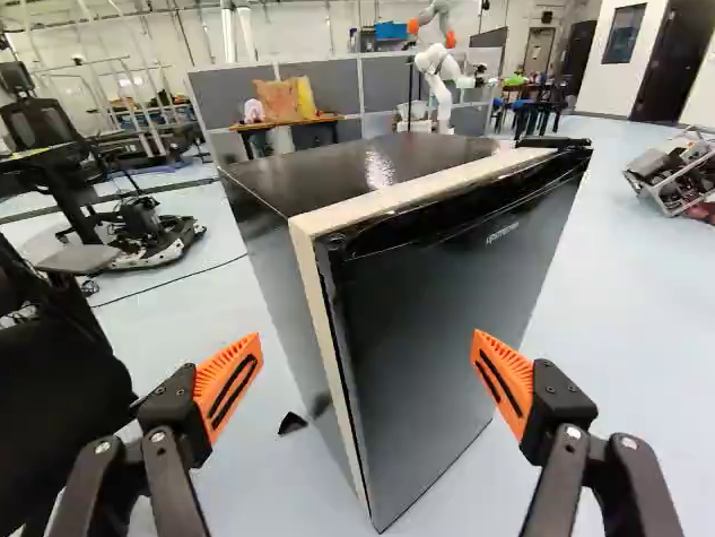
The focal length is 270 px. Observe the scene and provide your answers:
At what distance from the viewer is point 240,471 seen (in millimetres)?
755

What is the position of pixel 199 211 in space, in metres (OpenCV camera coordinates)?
(-1.560, -0.554, 2.735)

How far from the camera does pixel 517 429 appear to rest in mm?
122

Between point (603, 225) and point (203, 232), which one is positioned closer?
point (603, 225)

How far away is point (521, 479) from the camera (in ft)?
2.170

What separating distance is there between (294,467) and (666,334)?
1.489 metres

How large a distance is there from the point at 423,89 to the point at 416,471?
312.2cm

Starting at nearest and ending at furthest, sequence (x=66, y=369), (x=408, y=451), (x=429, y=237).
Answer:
(x=429, y=237) → (x=408, y=451) → (x=66, y=369)

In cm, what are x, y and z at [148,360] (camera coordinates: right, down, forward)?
(-89.9, 39.5, 116.1)

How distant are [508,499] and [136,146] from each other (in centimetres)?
598.8

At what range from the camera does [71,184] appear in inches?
69.88

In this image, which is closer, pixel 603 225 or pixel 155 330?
pixel 155 330

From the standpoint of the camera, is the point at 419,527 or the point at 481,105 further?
the point at 481,105

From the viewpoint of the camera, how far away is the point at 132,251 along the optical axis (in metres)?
1.871

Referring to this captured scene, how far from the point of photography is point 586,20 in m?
5.419

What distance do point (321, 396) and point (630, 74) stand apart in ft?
25.536

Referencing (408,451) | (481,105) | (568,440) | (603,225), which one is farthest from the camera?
(481,105)

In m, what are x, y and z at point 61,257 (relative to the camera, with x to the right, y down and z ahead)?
(-0.631, -0.024, 0.580)

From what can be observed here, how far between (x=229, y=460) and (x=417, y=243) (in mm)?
915

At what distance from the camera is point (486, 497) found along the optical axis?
2.094ft

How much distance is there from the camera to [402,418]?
382 mm

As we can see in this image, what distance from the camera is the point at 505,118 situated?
441.3cm

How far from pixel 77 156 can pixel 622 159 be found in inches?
196.99
